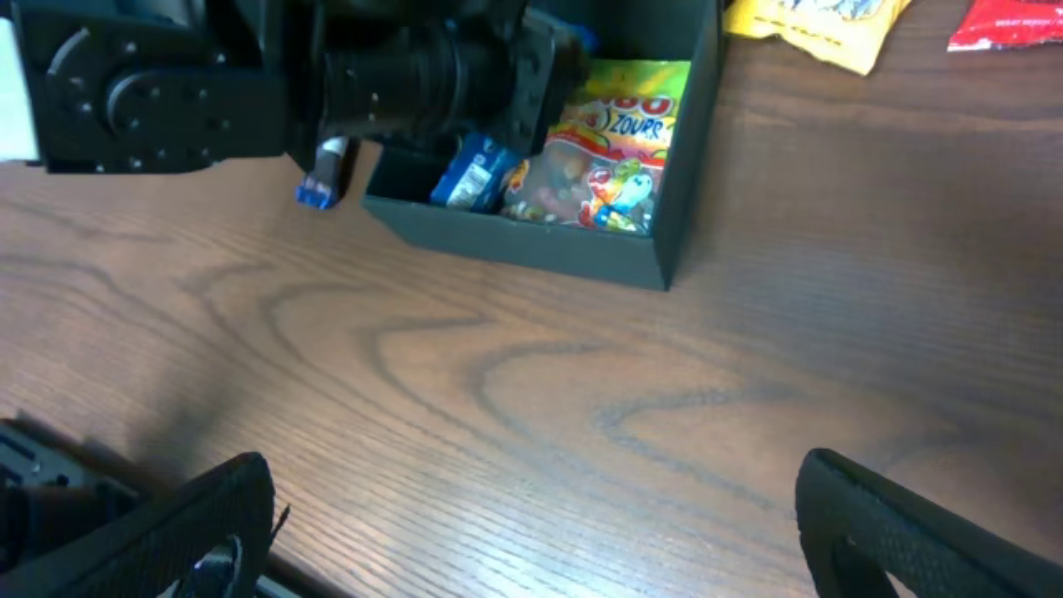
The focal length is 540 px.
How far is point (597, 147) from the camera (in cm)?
39.0
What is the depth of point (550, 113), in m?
0.285
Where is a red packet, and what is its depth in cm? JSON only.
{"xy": [990, 27], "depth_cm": 32.5}
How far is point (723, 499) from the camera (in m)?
0.298
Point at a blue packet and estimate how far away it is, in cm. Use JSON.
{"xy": [474, 180], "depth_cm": 39.5}
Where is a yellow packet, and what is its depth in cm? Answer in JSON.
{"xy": [836, 27], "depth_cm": 35.2}
